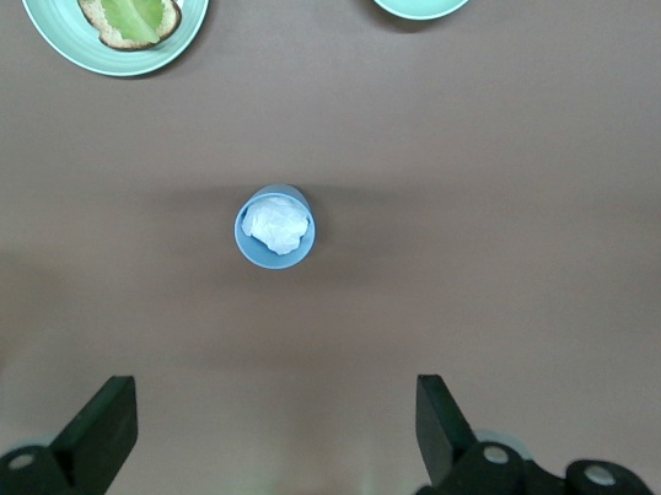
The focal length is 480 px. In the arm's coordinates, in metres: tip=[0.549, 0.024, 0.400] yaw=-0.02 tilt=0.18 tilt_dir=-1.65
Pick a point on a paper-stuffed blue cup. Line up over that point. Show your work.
Paper-stuffed blue cup: at (274, 224)
Where the gripper would land: (301, 165)
Offset right in the picture ≈ -0.028 m
Offset up in the picture ≈ -0.050 m
Picture right, in the arm's axes = (cos(yaw), sin(yaw)) = (cos(-0.02), sin(-0.02)) = (1.000, -0.020)
Picture up, in the arm's axes = (-sin(yaw), cos(yaw)) = (0.020, 1.000)
Move = offset right · picture right + offset up · picture up = -0.028 · (1.000, -0.020) + (-0.050) · (0.020, 1.000) = (-0.029, -0.049) m
New position = tip + move = (0.549, 0.024) + (-0.029, -0.049) = (0.520, -0.025) m
Distance to move = √((-0.029)² + (-0.049)²) = 0.057 m
Already lined up (within 0.02 m)? 0.057 ≥ 0.02, so no
